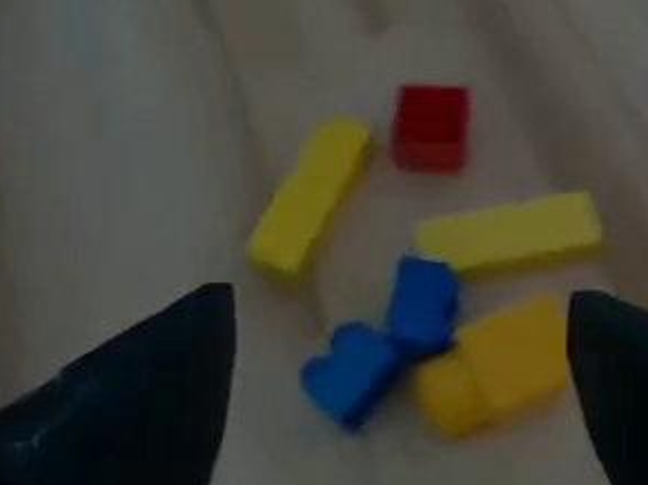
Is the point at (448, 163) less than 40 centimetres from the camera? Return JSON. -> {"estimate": true}
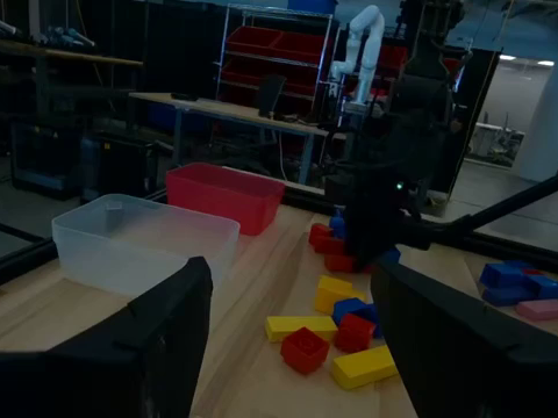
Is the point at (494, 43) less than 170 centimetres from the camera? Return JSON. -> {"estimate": false}
